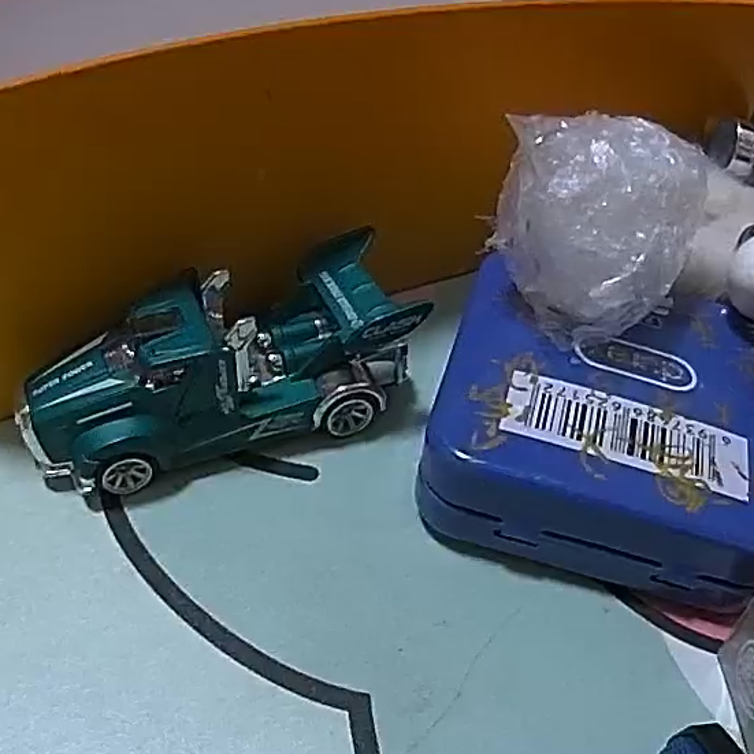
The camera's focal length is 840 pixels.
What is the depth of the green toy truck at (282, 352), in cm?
15.0
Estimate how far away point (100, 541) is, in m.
0.141
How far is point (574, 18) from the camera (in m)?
0.139
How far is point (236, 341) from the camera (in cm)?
14.2
